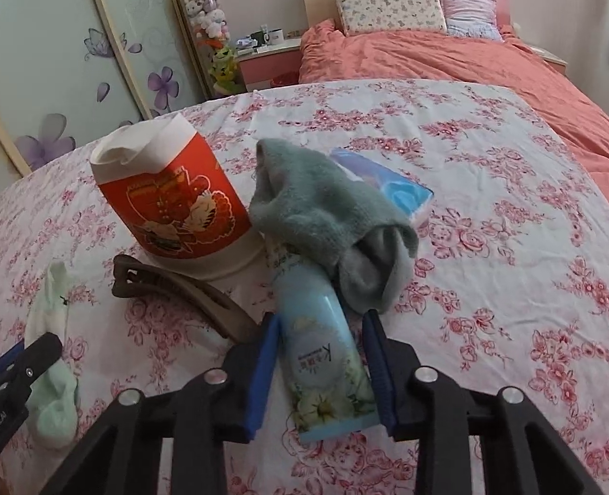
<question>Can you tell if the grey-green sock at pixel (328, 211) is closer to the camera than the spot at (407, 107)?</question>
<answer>yes</answer>
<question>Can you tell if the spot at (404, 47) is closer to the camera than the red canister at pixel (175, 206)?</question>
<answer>no</answer>
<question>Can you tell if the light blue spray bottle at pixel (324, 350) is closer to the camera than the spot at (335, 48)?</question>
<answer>yes</answer>
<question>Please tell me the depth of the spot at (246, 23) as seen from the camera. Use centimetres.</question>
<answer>Its depth is about 163.4 cm.</answer>
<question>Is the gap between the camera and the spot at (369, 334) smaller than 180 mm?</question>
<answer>yes</answer>
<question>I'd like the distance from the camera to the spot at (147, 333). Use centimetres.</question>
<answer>Roughly 14.4 cm.</answer>
